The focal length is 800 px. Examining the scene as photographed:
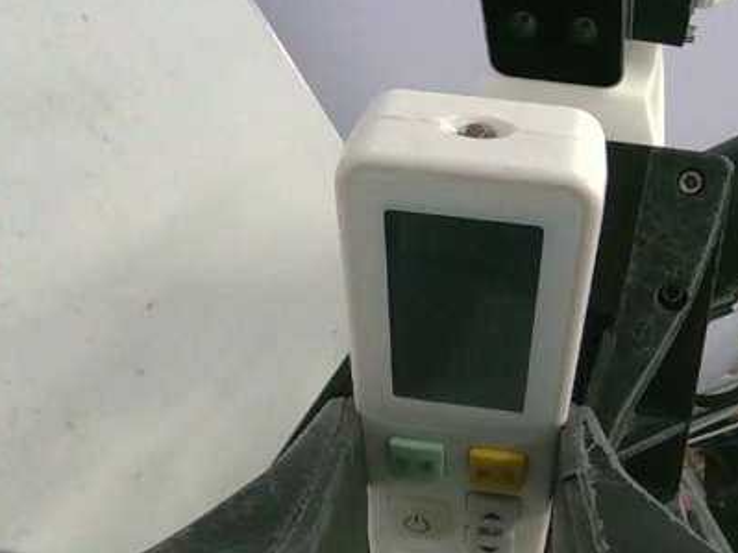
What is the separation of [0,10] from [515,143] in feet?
1.513

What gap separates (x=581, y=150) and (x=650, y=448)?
5.51 inches

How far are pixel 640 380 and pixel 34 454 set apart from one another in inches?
11.40

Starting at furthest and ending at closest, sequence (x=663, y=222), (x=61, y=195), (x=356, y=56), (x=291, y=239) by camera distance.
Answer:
(x=356, y=56) > (x=291, y=239) > (x=61, y=195) > (x=663, y=222)

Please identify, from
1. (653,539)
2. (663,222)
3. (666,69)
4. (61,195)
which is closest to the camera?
(653,539)

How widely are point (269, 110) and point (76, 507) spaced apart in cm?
38.7

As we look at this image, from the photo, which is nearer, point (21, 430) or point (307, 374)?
point (21, 430)

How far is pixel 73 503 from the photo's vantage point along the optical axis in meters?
0.379

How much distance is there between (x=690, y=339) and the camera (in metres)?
0.213

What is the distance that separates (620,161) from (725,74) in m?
0.563

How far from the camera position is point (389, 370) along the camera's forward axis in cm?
12.3

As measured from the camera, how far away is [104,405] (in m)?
0.419

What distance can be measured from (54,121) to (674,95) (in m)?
0.519

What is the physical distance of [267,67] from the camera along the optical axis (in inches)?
27.85

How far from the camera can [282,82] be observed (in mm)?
721

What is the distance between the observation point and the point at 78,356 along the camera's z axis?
16.52 inches

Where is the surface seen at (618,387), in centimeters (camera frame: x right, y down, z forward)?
(6.0, 2.7, 18.6)

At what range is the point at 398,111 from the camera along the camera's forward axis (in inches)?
4.29

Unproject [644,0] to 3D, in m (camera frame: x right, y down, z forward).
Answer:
(0.078, -0.078, 0.222)

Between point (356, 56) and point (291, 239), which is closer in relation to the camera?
point (291, 239)

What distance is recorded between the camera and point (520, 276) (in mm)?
106

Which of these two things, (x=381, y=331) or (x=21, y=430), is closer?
(x=381, y=331)

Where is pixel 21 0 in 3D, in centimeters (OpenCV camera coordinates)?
(-19.5, -15.7, 50.4)
